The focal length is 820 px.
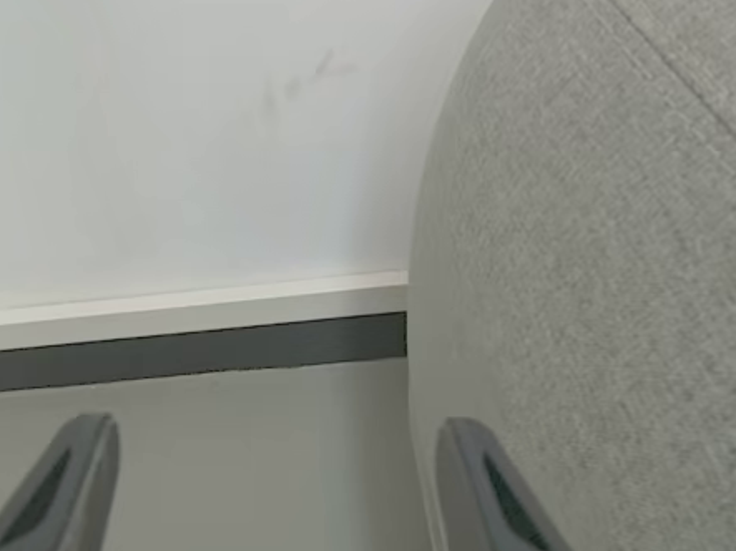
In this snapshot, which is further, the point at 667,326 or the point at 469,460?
the point at 667,326

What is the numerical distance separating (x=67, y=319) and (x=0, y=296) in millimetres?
46

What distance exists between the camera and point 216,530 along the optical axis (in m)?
0.462

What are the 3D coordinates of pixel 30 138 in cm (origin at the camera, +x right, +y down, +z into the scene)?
(-19.1, -7.8, 45.2)

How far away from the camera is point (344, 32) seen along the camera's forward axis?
44.1 centimetres

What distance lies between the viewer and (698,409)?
0.459ft

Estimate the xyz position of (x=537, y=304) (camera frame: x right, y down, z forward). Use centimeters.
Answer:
(4.0, 0.7, 19.6)

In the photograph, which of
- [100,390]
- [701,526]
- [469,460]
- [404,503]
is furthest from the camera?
[100,390]

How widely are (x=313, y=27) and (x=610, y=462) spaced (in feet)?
1.096

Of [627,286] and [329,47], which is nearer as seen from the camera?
[627,286]

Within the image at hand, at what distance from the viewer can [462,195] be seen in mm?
257

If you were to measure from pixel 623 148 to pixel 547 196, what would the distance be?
0.93 inches

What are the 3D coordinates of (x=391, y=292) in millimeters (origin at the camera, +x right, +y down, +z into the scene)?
(15, 12, 543)

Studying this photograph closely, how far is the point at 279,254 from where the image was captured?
0.522 meters

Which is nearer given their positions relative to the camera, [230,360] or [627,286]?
[627,286]

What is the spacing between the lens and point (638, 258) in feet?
0.552

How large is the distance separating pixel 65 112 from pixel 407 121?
19.2 cm

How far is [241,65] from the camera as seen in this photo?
44.4 cm

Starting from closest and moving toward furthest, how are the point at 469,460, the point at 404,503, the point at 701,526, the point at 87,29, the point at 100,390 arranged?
the point at 469,460, the point at 701,526, the point at 87,29, the point at 404,503, the point at 100,390

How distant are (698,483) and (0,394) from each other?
52.5 cm

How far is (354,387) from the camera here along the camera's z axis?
558 mm

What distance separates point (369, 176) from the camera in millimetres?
495

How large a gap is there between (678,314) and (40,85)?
0.382 metres
